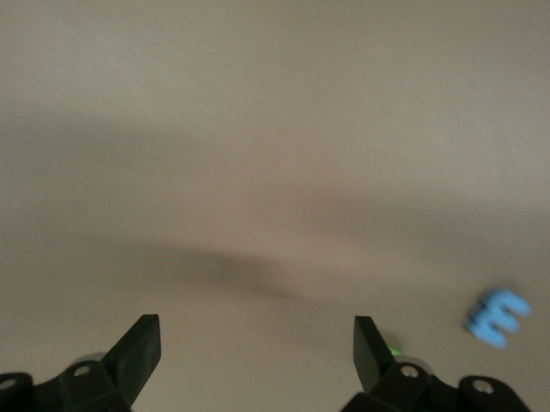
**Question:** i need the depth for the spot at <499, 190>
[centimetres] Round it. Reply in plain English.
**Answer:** The distance from the camera to the spot at <499, 190> is 21 centimetres.

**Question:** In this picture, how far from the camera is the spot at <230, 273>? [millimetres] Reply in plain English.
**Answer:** The spot at <230, 273> sits 227 millimetres from the camera.

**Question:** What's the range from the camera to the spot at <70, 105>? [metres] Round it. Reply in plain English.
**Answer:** The spot at <70, 105> lies at roughly 0.21 metres from the camera.

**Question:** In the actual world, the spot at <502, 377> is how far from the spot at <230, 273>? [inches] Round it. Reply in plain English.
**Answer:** The Euclidean distance from the spot at <502, 377> to the spot at <230, 273> measures 8 inches.

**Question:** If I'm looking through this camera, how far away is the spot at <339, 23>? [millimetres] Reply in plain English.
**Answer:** The spot at <339, 23> sits 194 millimetres from the camera.

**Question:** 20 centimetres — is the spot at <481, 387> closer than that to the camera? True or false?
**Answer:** True

